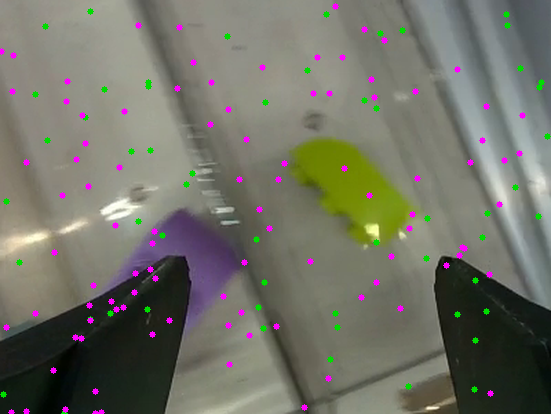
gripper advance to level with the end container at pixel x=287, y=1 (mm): 129
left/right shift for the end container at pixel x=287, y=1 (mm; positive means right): -10
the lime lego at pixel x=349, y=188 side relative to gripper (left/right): right
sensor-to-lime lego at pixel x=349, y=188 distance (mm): 194
